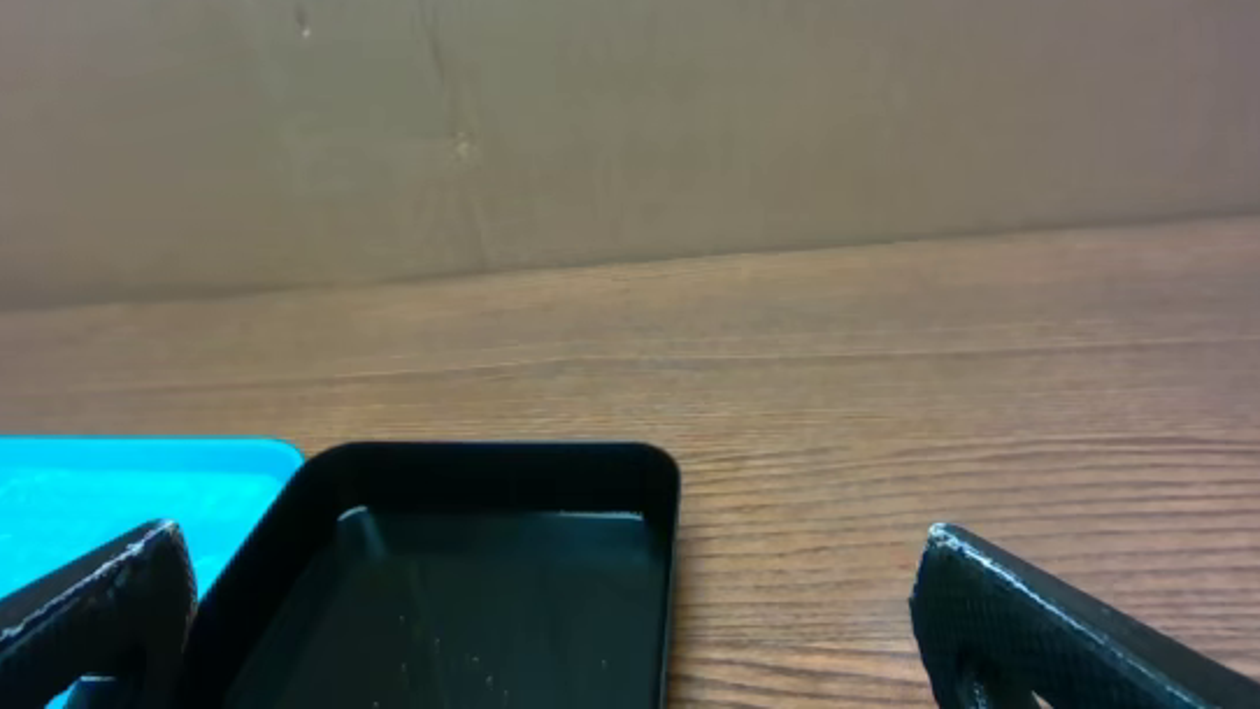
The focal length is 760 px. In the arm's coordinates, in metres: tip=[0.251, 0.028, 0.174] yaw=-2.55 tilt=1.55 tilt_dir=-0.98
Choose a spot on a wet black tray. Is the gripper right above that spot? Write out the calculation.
Wet black tray: at (449, 577)
Where the gripper would land: below the picture
Error right in the picture: about -0.075 m
Error up in the picture: about 0.181 m
Picture right, in the arm's axes = (cos(yaw), sin(yaw)) = (cos(-2.55), sin(-2.55)) = (-0.830, -0.558)
Picture up, in the arm's axes = (-sin(yaw), cos(yaw)) = (0.558, -0.830)
Move = error right * picture right + error up * picture up = -0.075 * (-0.830, -0.558) + 0.181 * (0.558, -0.830) = (0.163, -0.108) m
Goal = tip + move = (0.251, 0.028) + (0.163, -0.108) = (0.414, -0.080) m
Length of the move = sqrt(0.163^2 + (-0.108)^2) = 0.196 m
Lined up (within 0.02 m)? 0.196 >= 0.02, so no
